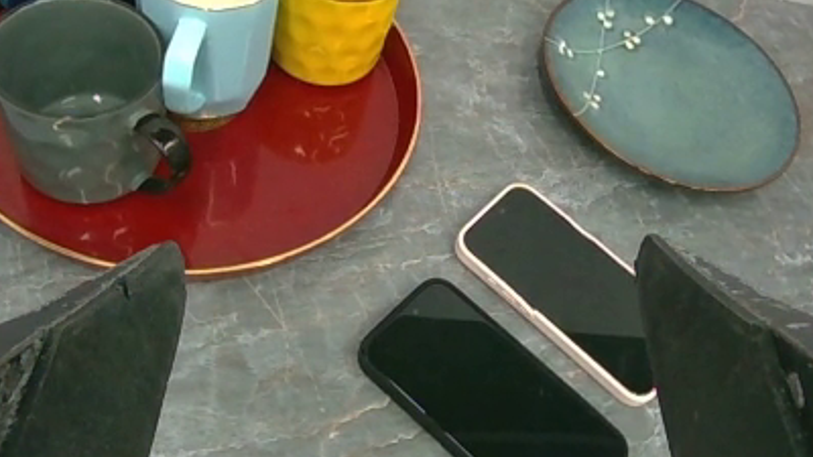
How far is the phone at 492,403 displaced sideways from the gripper fingers? (in cm) No need to be exact.
Right by 4 cm.

In the approach direction, what's the distance between the fingertips and the phone at 492,403? (in cm) No need to be exact.
10 cm.

